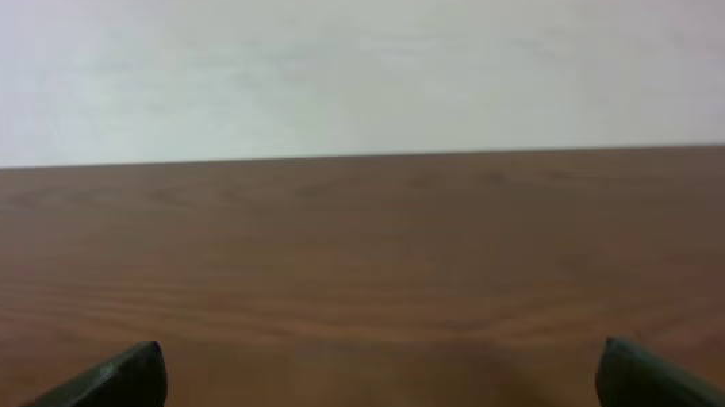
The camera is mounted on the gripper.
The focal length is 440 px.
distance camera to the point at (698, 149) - 54.8 cm
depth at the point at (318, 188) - 54.1 cm
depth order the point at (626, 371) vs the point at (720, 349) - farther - The point at (720, 349)
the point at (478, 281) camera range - 36.6 cm
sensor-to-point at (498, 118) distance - 56.5 cm
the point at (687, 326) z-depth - 30.2 cm
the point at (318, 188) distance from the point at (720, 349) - 40.9 cm
